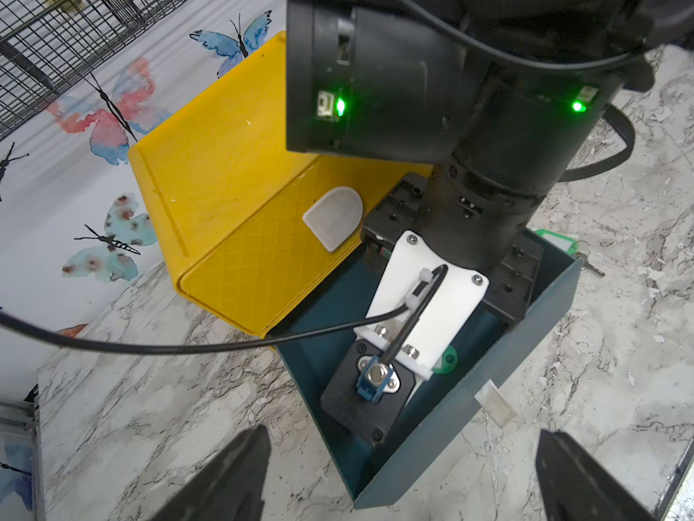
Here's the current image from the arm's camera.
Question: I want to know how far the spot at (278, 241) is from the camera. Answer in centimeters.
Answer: The estimated depth of the spot at (278, 241) from the camera is 21.7 centimeters.

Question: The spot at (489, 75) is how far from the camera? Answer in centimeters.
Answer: The spot at (489, 75) is at a depth of 10.1 centimeters.

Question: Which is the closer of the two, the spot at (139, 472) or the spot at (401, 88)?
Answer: Depth-wise, of the spot at (139, 472) and the spot at (401, 88), the nearer is the spot at (401, 88).

